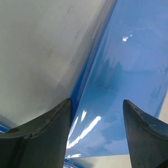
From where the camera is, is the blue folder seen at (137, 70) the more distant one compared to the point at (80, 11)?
Yes.

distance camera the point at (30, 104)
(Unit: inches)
~5 in.

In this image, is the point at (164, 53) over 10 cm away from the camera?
Yes.

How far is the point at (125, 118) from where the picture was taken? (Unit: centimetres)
~13 cm.

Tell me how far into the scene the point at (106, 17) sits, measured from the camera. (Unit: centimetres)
~15 cm.

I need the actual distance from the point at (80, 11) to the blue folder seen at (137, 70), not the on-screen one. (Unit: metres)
~0.11 m.

